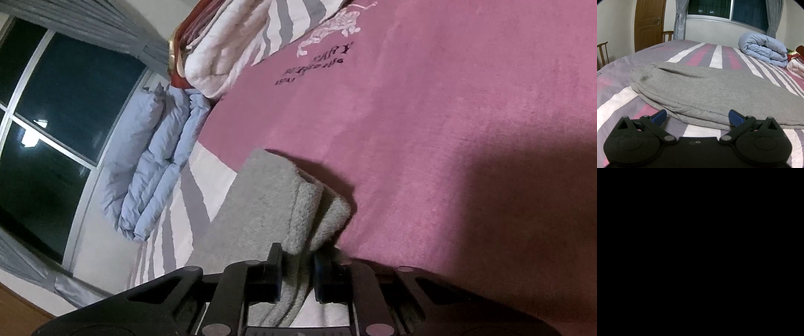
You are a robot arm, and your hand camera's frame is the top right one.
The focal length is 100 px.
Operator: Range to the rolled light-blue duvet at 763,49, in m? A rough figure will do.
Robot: ~0.69 m
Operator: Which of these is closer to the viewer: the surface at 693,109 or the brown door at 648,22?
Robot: The surface at 693,109
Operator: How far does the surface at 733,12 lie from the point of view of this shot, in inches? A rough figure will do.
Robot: ~49 in
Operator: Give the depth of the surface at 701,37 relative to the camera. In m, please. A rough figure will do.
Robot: ~1.53 m
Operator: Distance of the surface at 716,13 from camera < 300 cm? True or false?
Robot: True
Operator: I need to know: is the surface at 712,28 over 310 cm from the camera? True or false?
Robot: False
